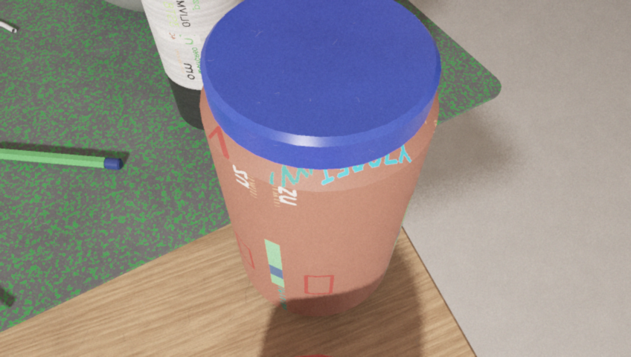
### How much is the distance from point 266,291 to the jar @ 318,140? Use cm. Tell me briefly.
Straight-line distance, point 266,291 to the jar @ 318,140: 12.9 centimeters.

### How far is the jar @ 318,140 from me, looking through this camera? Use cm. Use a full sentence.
The estimated depth of the jar @ 318,140 from the camera is 13.0 centimeters.

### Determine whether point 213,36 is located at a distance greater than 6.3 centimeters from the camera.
yes

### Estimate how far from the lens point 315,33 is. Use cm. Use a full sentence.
Point 315,33 is at a depth of 15.5 centimeters.

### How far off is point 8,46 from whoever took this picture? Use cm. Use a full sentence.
Looking through the camera, point 8,46 is about 37.0 centimeters away.

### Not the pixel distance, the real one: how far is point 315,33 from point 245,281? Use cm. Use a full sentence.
The distance of point 315,33 from point 245,281 is about 15.7 centimeters.

